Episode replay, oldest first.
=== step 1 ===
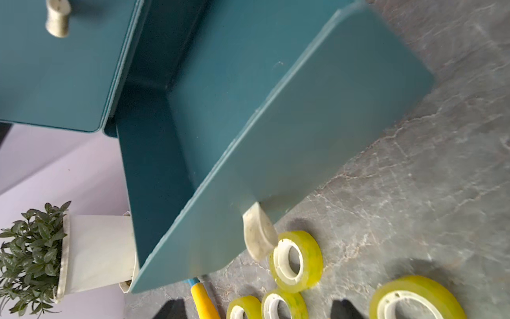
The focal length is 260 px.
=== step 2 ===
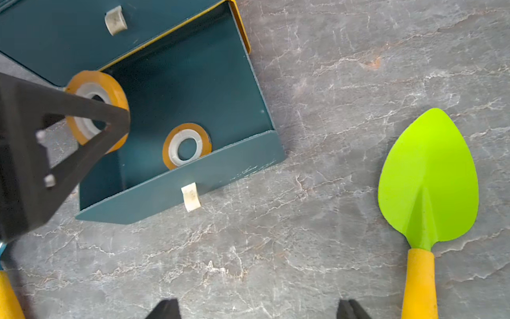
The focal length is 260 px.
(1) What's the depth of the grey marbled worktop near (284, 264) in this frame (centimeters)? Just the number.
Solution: 23.3
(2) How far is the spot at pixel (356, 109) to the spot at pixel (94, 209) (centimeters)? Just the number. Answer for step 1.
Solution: 71.8
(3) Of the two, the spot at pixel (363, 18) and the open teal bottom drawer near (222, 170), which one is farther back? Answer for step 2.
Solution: spot at pixel (363, 18)
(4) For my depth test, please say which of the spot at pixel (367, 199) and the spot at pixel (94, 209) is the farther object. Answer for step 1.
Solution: spot at pixel (94, 209)
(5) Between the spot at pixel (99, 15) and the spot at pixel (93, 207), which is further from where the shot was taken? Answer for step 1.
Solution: spot at pixel (93, 207)
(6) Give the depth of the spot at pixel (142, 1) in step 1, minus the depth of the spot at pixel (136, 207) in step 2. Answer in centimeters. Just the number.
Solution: -8.3
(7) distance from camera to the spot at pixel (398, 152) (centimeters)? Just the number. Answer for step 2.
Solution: 22.9
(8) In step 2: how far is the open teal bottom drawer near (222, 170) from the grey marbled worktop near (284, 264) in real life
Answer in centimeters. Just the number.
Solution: 9.5
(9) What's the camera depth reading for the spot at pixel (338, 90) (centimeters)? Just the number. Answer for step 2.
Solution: 27.4
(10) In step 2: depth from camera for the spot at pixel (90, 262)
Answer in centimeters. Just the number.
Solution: 27.7
